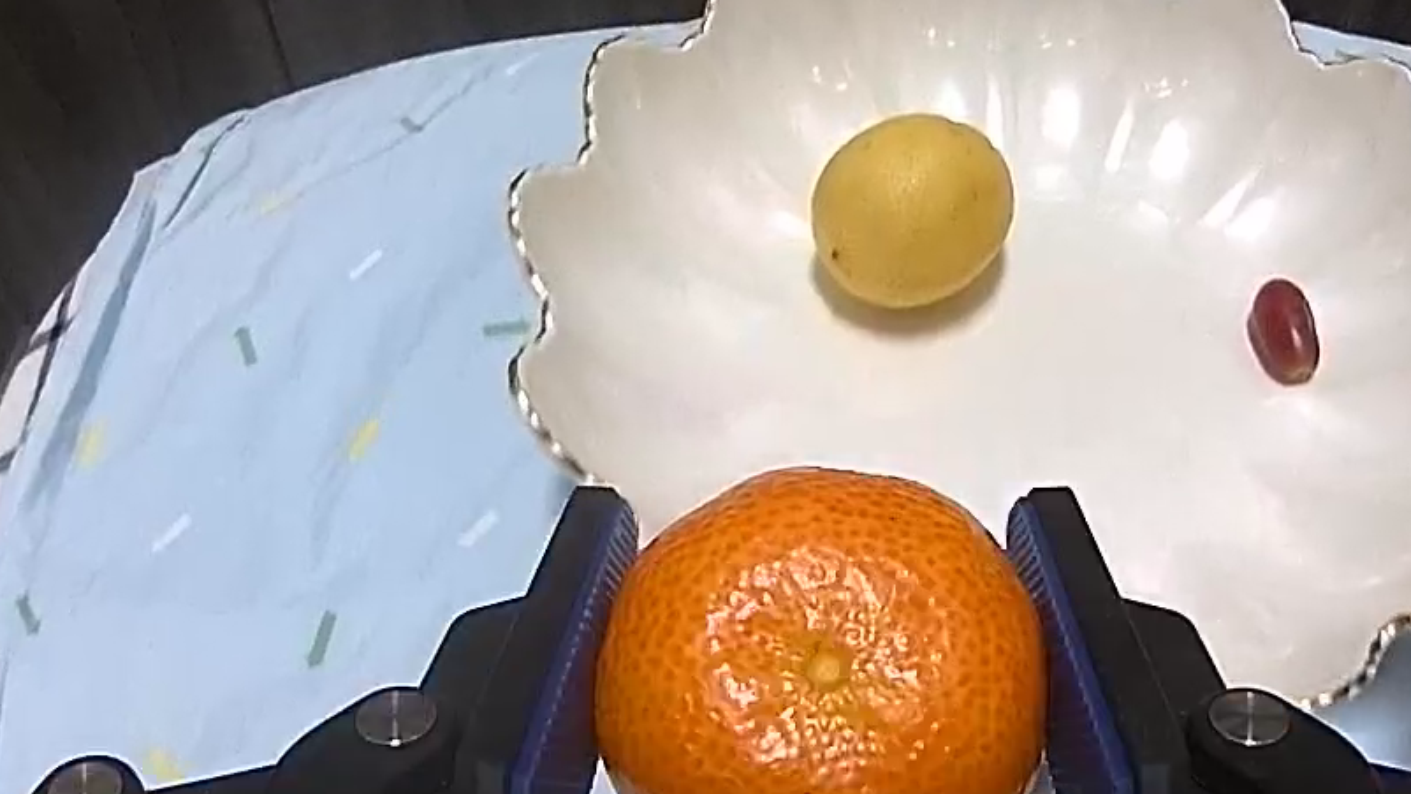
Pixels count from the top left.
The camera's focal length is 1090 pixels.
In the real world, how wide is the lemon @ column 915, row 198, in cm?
5.7 centimeters
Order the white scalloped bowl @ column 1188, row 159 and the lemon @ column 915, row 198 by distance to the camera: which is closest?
the lemon
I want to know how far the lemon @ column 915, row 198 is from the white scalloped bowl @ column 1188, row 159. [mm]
117 millimeters
